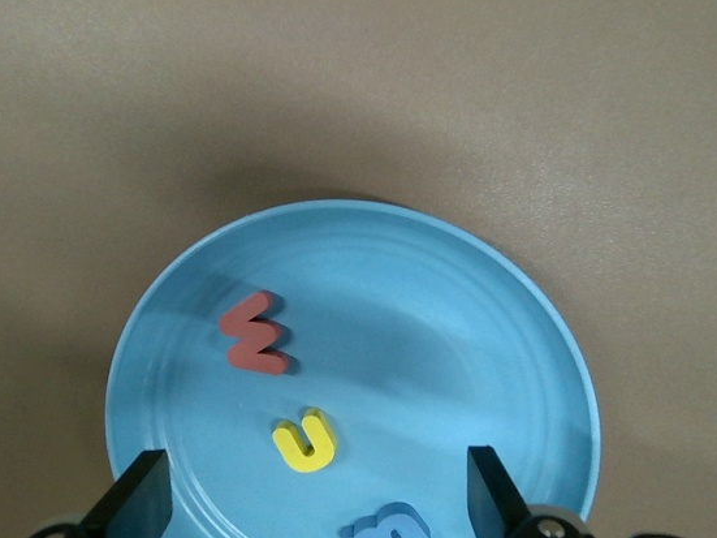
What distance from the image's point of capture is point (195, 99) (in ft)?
0.667

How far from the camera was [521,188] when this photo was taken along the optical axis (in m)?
0.198

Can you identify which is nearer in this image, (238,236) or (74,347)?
(238,236)

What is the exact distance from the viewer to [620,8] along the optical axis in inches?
7.25

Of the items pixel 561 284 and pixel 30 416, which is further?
pixel 30 416

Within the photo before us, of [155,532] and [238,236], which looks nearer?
[155,532]

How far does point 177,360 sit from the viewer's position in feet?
0.702

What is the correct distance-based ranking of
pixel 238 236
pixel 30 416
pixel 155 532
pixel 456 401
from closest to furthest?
pixel 155 532
pixel 238 236
pixel 456 401
pixel 30 416

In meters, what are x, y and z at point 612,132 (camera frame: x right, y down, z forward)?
(0.097, -0.052, 0.192)

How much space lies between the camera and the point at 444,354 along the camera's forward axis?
0.208 meters

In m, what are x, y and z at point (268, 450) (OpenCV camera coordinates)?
(-0.040, 0.081, 0.223)

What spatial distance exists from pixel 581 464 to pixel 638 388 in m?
0.043

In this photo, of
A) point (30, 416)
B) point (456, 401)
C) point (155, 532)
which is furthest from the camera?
point (30, 416)

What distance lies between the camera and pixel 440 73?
193 millimetres

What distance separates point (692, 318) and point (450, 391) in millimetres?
101

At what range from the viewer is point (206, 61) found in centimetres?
20.0

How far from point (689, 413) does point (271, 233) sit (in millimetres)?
186

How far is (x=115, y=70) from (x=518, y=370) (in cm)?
20.5

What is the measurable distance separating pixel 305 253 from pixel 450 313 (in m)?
0.064

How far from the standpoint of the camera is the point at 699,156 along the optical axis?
0.191m

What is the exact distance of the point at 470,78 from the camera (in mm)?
193

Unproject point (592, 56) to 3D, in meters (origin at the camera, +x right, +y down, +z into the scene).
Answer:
(0.087, -0.079, 0.188)

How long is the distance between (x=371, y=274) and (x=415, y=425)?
6.9 centimetres
